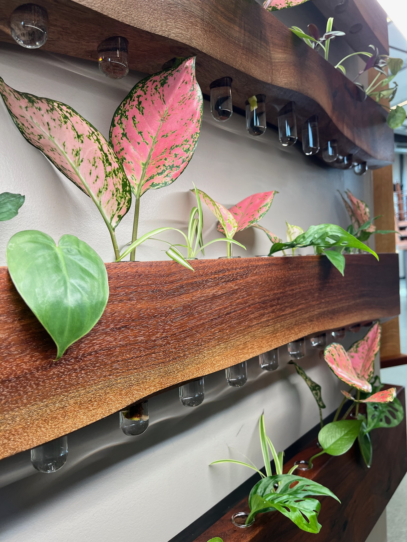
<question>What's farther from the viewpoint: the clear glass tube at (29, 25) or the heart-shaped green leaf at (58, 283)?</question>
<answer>clear glass tube</answer>
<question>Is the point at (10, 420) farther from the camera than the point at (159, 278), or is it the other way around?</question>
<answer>point at (159, 278)</answer>
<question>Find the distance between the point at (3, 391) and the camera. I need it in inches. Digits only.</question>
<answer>12.9</answer>
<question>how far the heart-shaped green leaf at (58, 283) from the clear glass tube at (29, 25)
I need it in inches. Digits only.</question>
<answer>8.1</answer>
